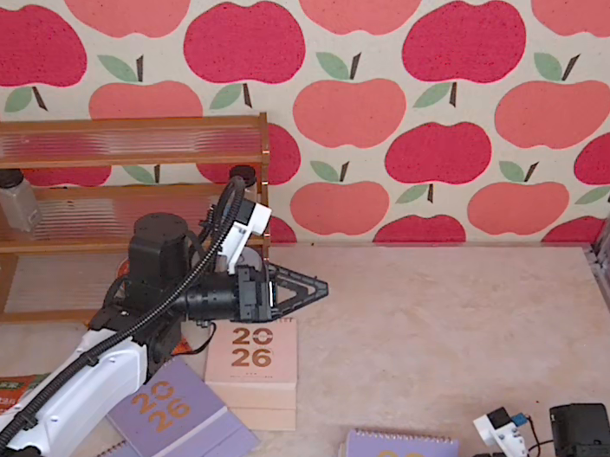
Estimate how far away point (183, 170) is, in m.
1.134
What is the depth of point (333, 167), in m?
1.141
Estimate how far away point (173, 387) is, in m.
1.019
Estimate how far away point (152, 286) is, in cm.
66.8
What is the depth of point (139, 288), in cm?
67.7
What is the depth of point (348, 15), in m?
0.938
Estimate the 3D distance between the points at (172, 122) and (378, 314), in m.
0.481
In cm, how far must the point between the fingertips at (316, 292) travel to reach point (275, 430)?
30.9
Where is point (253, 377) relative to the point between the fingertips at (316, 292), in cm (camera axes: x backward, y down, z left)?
-27.2, 13.3, 8.3
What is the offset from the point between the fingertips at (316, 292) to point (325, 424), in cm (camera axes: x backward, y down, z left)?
-23.7, 20.3, -3.1
